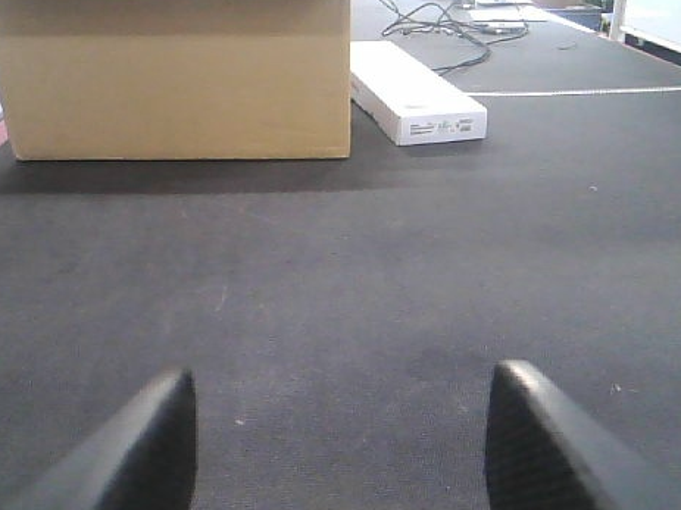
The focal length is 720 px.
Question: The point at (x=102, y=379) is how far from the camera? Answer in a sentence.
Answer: Looking through the camera, the point at (x=102, y=379) is about 54.5 cm away.

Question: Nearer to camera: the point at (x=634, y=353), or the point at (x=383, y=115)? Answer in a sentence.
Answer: Looking at the point at (x=634, y=353) and the point at (x=383, y=115), the camera sits closer to the point at (x=634, y=353).

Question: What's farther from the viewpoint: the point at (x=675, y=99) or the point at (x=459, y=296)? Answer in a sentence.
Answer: In this photo, of the point at (x=675, y=99) and the point at (x=459, y=296), the more distant one is the point at (x=675, y=99).

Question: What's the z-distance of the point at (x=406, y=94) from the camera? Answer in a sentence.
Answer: The camera sees the point at (x=406, y=94) at a depth of 111.7 cm.

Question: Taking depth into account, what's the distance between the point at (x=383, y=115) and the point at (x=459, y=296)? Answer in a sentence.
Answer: The distance separating the point at (x=383, y=115) and the point at (x=459, y=296) is roughly 51.3 cm.

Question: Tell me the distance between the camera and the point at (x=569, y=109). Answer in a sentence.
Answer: The distance between the lens and the point at (x=569, y=109) is 122.1 cm.

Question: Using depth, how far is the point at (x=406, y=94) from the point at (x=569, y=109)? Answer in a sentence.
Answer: Taking depth into account, the point at (x=406, y=94) and the point at (x=569, y=109) are 30.3 cm apart.

